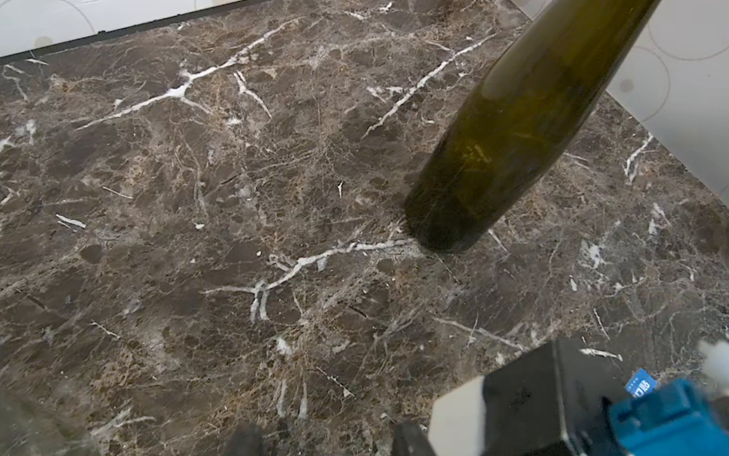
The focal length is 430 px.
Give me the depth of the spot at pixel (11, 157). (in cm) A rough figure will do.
The estimated depth of the spot at pixel (11, 157) from the camera is 34 cm.

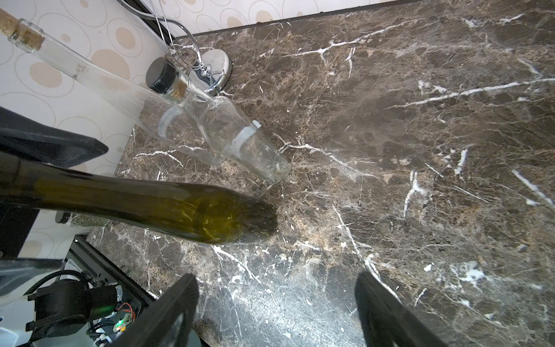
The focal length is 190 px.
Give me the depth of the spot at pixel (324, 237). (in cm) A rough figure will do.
The estimated depth of the spot at pixel (324, 237) from the camera is 33 cm.

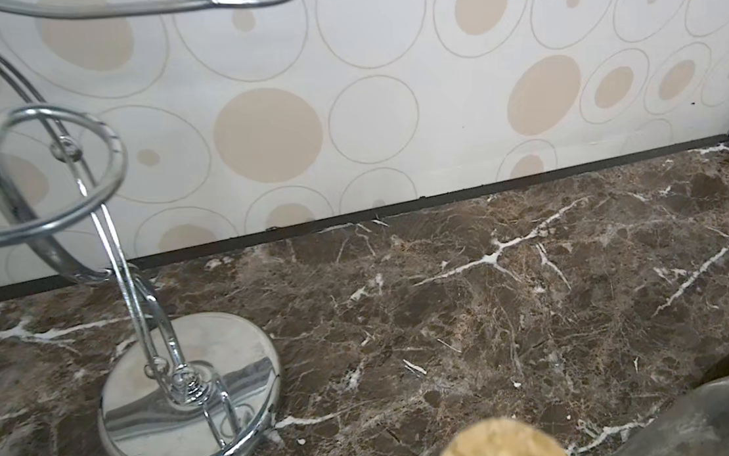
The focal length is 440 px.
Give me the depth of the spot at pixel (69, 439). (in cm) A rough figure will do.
The estimated depth of the spot at pixel (69, 439) from the camera is 41 cm.

